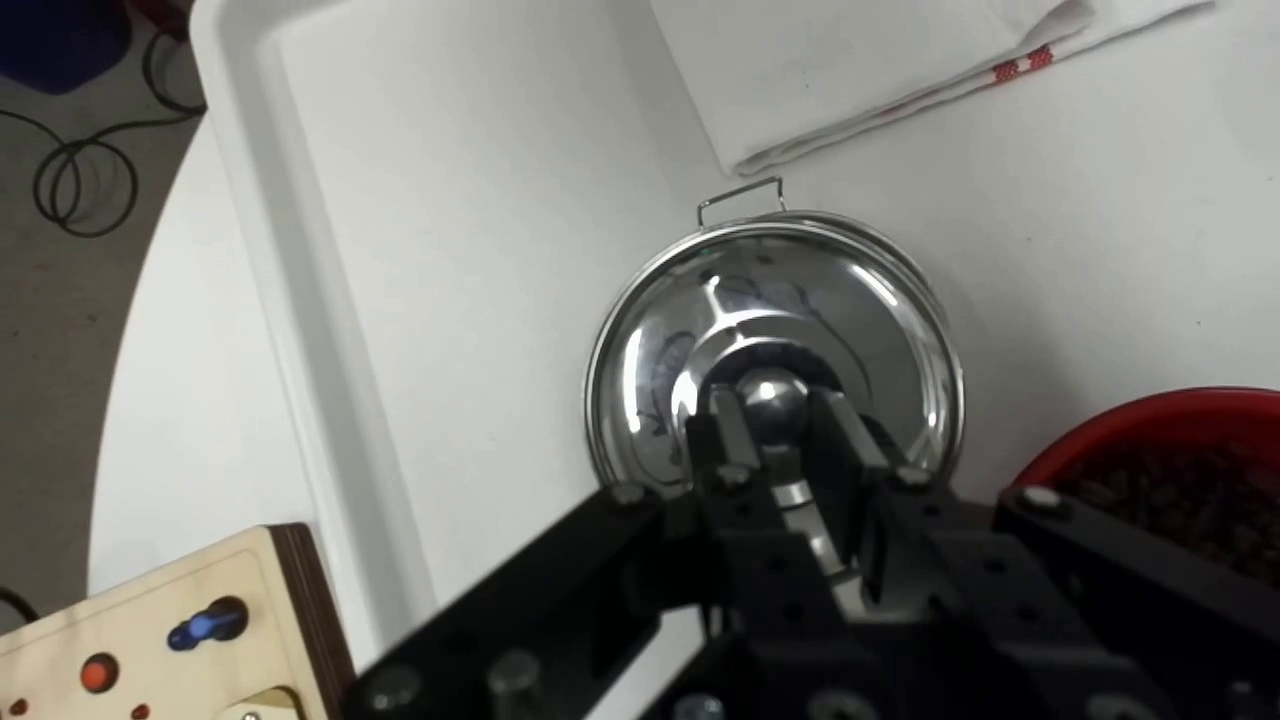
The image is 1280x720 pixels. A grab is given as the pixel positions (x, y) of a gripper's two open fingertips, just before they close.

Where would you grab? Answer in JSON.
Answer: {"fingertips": [[192, 648], [260, 586]]}

